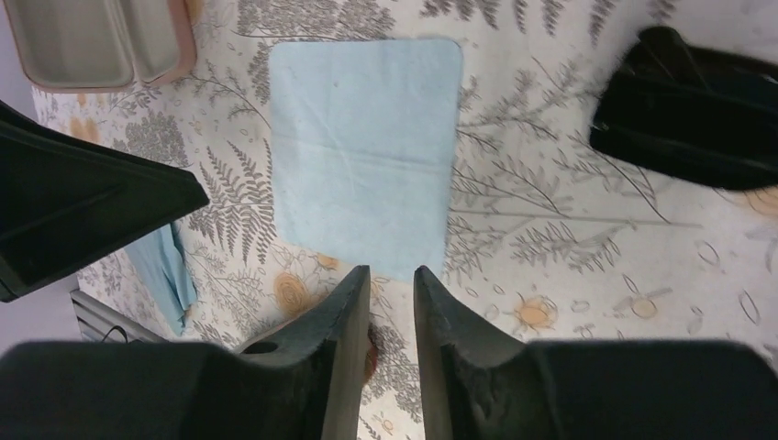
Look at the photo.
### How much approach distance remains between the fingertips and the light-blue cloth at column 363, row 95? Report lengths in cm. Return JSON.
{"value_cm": 12.0}

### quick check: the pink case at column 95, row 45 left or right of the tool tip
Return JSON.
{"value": "left"}

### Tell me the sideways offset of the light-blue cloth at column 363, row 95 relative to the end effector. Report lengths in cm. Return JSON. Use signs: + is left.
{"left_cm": 1.6}

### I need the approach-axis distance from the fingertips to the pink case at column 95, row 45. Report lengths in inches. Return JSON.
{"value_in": 9.1}

